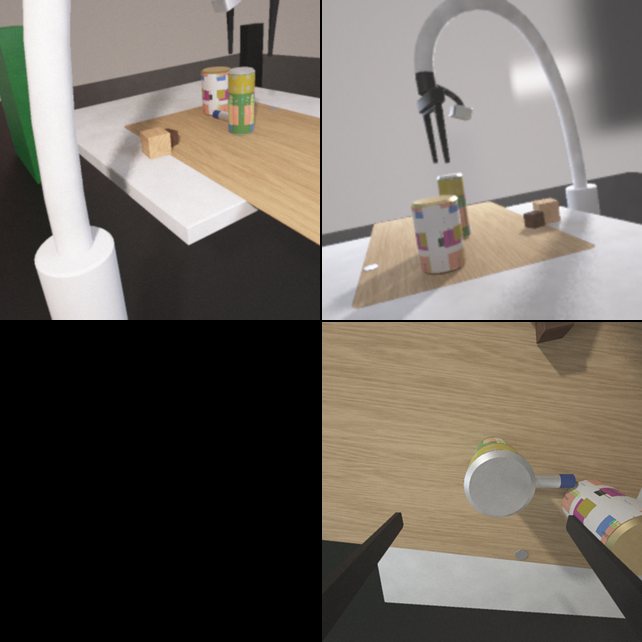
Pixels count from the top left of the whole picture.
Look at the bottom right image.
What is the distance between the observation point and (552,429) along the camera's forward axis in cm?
23.4

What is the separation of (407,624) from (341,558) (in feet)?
2.617

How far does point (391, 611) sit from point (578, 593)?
5.432 feet

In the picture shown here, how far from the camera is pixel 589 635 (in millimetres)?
1437

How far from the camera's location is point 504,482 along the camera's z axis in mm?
120

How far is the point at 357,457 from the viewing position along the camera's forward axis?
0.836 ft

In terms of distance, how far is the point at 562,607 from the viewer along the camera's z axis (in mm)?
349

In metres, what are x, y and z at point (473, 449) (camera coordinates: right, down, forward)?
(-0.012, -0.047, 0.246)

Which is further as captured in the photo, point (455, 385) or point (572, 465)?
point (572, 465)

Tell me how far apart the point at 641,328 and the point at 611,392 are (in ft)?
0.223

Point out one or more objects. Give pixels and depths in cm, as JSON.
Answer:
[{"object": "battery", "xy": [555, 481], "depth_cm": 23.8}, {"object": "coin", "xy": [521, 554], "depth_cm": 30.4}, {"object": "can", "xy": [498, 479], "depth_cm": 11.9}]

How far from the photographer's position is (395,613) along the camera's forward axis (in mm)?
1407

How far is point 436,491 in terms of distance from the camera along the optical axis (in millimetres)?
270

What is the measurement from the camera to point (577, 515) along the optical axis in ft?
0.723

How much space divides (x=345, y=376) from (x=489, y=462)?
9.56 inches

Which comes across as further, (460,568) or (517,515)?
(460,568)

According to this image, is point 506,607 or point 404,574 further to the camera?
point 506,607

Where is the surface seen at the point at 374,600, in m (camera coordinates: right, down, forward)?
(-0.861, 0.948, 1.362)
